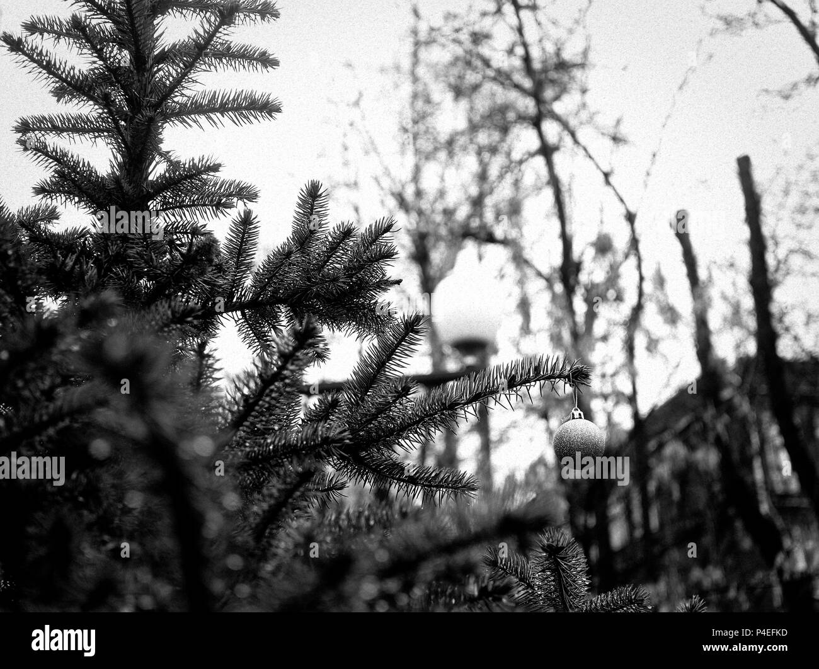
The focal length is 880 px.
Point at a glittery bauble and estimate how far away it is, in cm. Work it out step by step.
Pixel: (578, 438)
Edge pixels: (554, 439), (605, 436)
Size in the image = sqrt((605 - 554)^2 + (439 - 436)^2) = 51 px
Actual size: about 6.0 cm
Distance from the camera = focal length * actual size / size in the image = 880 * 6.0 / 51 = 103.5 cm
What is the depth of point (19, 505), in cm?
70.1
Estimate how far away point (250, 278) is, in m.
1.061
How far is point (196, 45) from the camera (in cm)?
109.2
